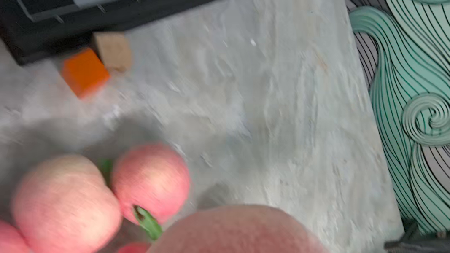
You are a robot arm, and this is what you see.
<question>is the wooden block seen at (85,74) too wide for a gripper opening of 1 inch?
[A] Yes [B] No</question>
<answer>A</answer>
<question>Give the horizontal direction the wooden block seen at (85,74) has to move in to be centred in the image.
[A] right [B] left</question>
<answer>A</answer>
